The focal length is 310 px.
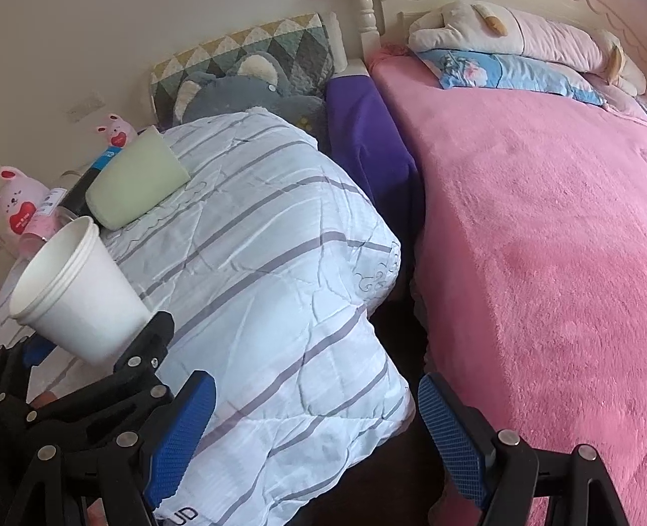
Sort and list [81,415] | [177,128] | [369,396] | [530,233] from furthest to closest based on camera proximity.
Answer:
[177,128] > [530,233] > [369,396] > [81,415]

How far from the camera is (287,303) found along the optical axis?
0.199 metres

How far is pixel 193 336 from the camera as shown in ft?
0.594

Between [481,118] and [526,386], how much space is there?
576 mm

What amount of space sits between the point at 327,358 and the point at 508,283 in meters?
0.265

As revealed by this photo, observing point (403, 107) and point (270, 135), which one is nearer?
point (270, 135)

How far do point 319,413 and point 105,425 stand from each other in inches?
6.35

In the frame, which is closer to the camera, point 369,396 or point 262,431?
point 262,431

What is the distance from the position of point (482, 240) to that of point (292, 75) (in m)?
0.822

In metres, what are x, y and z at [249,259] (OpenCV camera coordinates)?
(-0.052, -0.003, 0.215)

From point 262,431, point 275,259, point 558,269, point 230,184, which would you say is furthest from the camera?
point 558,269

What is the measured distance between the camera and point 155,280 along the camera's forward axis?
22.2cm

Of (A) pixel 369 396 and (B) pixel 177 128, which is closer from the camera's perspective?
(A) pixel 369 396

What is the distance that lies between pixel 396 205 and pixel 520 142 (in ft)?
1.003

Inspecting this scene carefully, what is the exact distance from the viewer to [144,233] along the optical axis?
27.2cm

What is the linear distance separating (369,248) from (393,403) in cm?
18.0

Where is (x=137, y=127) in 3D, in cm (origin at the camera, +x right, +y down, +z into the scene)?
(-75.9, -58.8, 103.4)

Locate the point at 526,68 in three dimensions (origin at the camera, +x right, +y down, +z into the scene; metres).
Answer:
(0.631, -0.630, 0.671)

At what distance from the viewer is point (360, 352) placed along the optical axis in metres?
0.238

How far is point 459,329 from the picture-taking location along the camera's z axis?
398 millimetres

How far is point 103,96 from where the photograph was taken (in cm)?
104.2

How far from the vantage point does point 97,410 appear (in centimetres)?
9.5

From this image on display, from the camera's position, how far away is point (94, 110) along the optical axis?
3.564 ft
